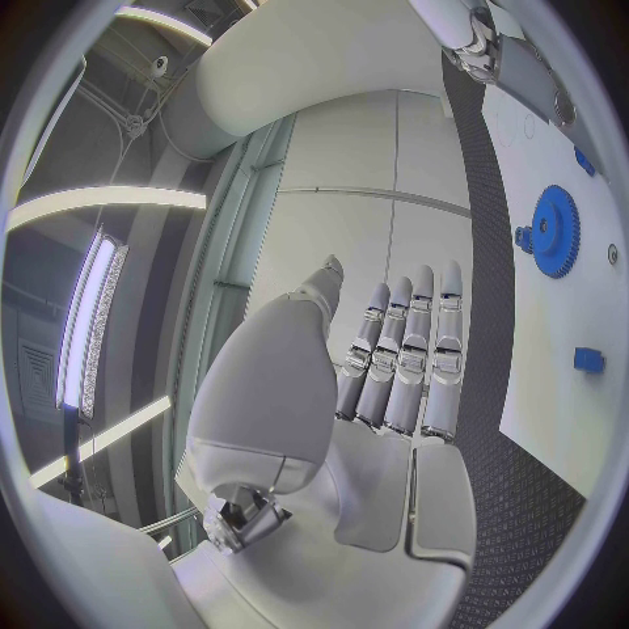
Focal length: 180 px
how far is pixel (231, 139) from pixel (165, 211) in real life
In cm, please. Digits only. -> 94.4
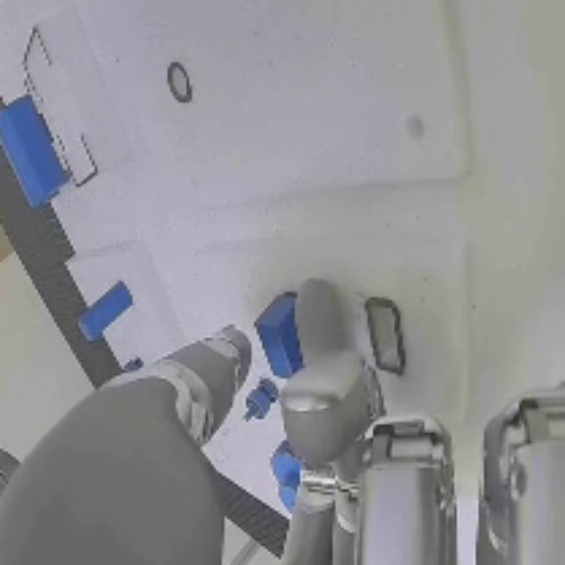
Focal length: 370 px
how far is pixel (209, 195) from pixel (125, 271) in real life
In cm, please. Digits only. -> 11.0
